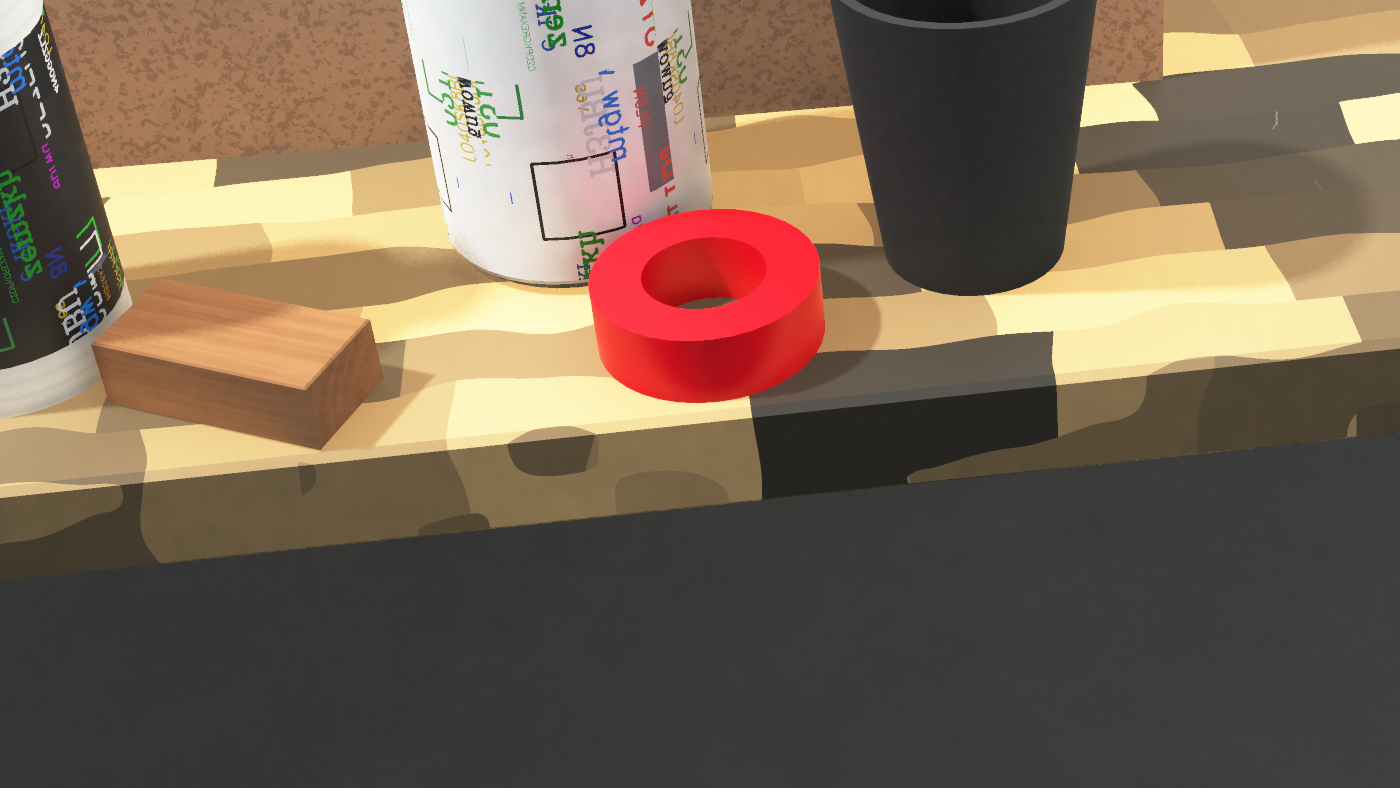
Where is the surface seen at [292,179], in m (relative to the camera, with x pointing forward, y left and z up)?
(0.706, 0.119, 0.062)

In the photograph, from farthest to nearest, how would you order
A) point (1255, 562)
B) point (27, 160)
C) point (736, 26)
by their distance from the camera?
point (1255, 562) > point (736, 26) > point (27, 160)

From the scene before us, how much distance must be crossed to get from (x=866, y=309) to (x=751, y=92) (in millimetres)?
107

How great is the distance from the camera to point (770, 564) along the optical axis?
59.72 inches

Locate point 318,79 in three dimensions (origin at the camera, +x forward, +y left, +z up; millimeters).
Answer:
(703, 111, 91)

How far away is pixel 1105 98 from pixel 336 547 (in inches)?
37.95

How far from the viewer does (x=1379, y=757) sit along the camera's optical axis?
133.7 centimetres

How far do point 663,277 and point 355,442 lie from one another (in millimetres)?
90

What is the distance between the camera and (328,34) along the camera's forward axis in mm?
694

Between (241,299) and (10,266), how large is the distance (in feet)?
0.19

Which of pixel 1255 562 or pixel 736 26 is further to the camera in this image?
pixel 1255 562

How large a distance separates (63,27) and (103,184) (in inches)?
1.90

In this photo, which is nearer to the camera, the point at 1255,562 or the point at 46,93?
the point at 46,93

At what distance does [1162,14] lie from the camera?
68.8cm

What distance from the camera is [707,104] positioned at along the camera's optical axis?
2.320 ft

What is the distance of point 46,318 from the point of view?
614 mm

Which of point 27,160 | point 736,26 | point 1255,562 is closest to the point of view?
point 27,160

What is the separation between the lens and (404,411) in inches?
24.01

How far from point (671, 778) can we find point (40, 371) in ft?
2.64

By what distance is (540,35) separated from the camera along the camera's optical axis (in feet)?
1.96

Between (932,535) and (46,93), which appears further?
(932,535)

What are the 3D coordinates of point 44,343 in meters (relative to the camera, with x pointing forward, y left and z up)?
(0.617, 0.167, 0.013)

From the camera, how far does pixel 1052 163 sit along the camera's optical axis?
1.980 feet
